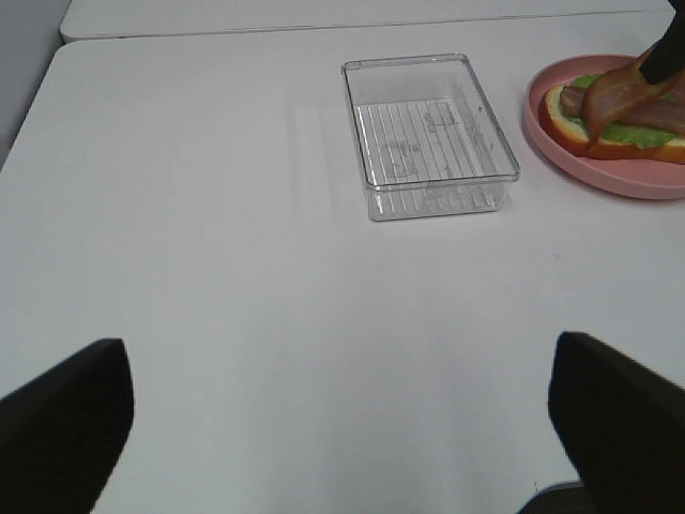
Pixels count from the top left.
Would you say pixel x=233, y=352 is behind pixel x=633, y=208, depth-wise, from the camera's view? (yes/no) Answer: No.
What's the distance from my viewpoint to pixel x=187, y=94 in centimetres? Roughly is fine. Digits only. Answer: 60
Tell me the distance from the viewpoint to pixel x=556, y=235. In centimetres, please. Roughly is fine. Digits only. Answer: 47
Nearer to camera: pixel x=405, y=87, or pixel x=632, y=108? Answer: pixel x=632, y=108
Find the depth of pixel x=459, y=85. In centimetres, please. Roughly is fine. Digits only. Answer: 57
